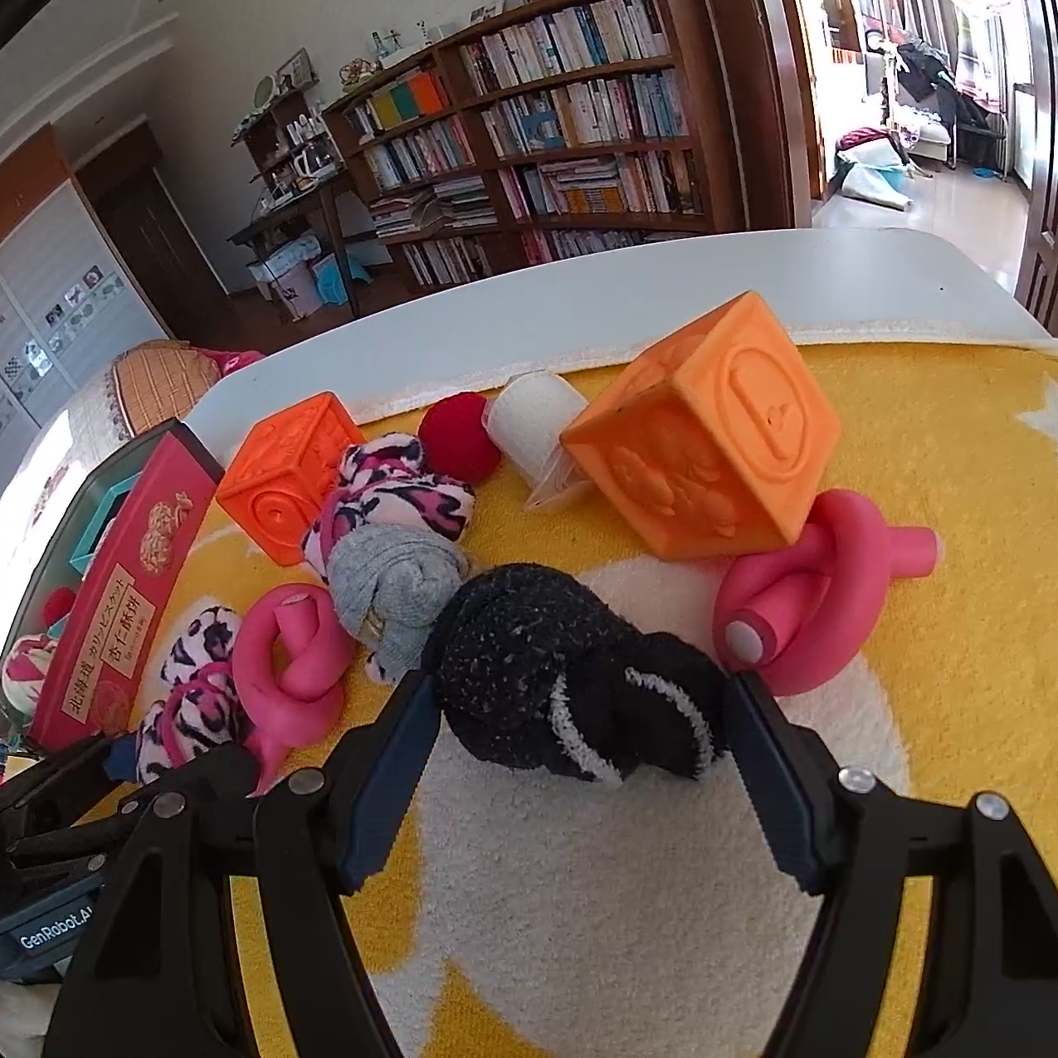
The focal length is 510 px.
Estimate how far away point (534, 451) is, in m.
0.169
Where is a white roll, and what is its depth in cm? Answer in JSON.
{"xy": [528, 415], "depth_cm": 17.2}
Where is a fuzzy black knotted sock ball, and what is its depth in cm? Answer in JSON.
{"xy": [541, 677], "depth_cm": 10.4}
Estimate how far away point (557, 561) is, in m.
0.176
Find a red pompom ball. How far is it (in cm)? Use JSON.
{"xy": [458, 449], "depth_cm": 19.0}
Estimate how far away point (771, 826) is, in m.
0.077
